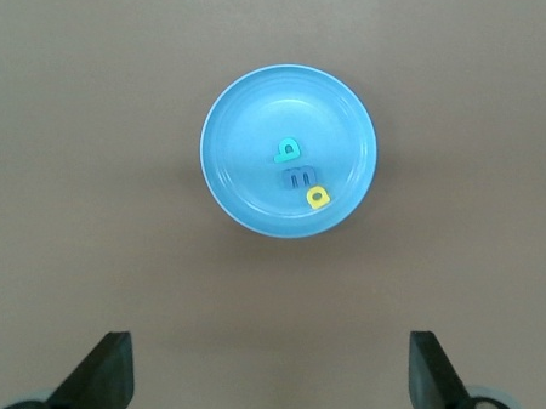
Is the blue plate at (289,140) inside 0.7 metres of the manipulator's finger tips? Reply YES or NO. YES
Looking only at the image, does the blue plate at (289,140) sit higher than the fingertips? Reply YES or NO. YES
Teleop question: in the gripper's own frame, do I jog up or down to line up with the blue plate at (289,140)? up
